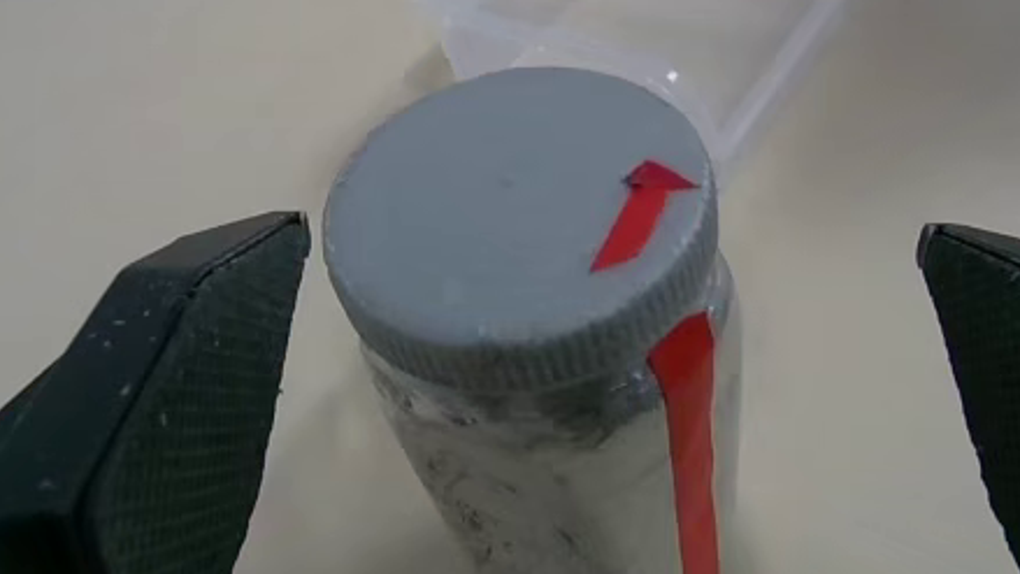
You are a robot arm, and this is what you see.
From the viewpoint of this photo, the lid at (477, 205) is four inches away.
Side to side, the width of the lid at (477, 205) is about two inches.
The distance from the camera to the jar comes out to four inches.
